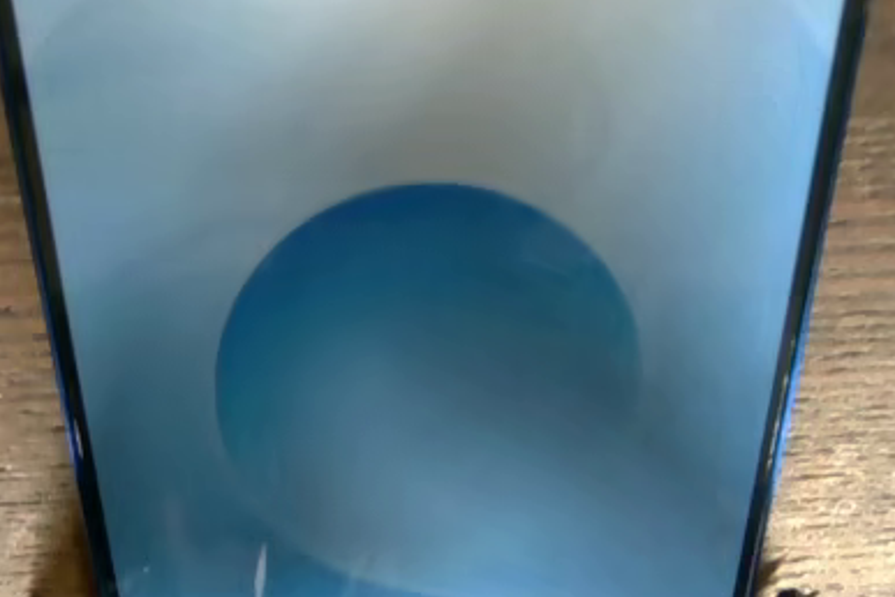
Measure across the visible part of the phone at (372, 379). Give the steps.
Real size ≈ 8.2 cm
Edges: (61, 379), (792, 379)
Apparent size = 792 − 61 = 731 px
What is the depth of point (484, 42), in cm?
7.0
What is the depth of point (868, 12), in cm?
7.4
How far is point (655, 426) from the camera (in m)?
0.09
